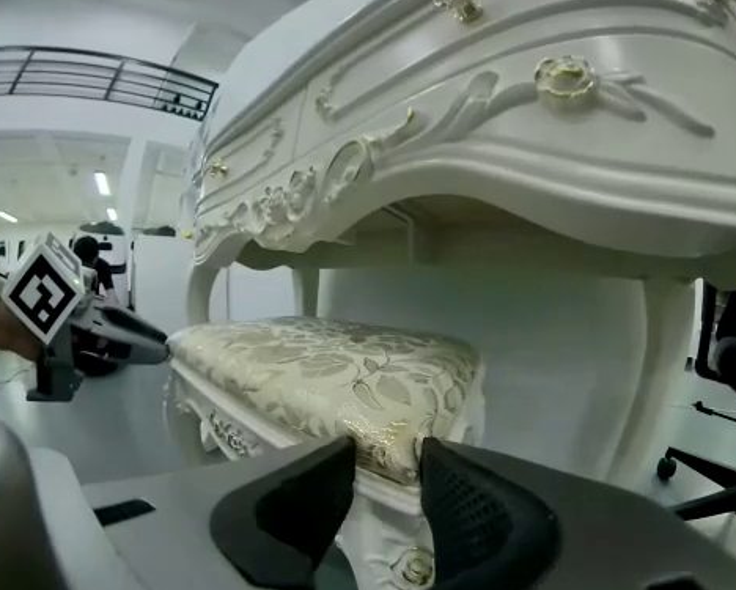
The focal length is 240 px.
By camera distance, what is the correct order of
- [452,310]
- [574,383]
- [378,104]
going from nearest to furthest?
[378,104]
[574,383]
[452,310]

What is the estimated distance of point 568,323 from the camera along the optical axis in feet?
1.243

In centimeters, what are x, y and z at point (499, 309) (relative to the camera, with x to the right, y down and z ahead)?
(28.6, 2.7, 47.4)

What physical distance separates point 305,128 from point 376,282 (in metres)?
0.495

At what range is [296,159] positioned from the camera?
23.6cm

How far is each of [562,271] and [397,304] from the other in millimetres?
407

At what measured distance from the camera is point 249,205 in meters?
0.294

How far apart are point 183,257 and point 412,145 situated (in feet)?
5.724

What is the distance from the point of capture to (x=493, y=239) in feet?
1.567

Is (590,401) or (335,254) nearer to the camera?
(590,401)

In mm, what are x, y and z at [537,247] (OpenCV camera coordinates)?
(341, -104, 419)

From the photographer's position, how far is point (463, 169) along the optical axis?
11.1cm

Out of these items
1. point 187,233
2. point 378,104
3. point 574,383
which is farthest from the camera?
point 187,233

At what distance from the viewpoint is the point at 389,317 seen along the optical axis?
668mm

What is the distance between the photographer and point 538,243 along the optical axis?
1.367 feet

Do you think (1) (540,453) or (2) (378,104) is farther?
(1) (540,453)

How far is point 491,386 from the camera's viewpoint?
1.570ft

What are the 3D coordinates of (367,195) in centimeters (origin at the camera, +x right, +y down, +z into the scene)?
(-0.1, -7.2, 16.9)

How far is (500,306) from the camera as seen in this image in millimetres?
472

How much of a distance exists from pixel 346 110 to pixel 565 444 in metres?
0.678

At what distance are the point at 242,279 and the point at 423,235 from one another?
1170mm

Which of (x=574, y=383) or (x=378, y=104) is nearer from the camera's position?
(x=378, y=104)
